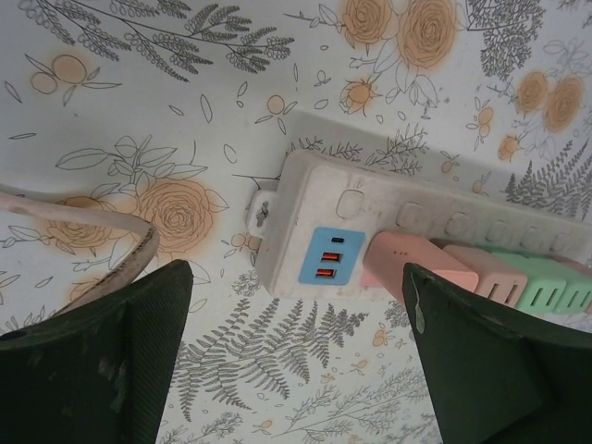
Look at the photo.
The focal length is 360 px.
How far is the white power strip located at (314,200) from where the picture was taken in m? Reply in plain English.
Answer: That's 0.179 meters.
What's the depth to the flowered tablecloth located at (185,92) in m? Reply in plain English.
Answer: The camera is 0.164 meters from the flowered tablecloth located at (185,92).
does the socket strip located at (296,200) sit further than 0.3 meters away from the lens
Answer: no
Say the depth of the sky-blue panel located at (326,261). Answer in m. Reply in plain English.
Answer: Its depth is about 0.199 meters.
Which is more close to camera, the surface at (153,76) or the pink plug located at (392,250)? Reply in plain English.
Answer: I'd say the surface at (153,76).
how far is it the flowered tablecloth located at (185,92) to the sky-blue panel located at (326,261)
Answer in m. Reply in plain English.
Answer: ~0.111 meters
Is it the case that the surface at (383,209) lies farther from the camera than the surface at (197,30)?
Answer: yes
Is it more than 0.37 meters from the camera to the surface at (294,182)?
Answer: no
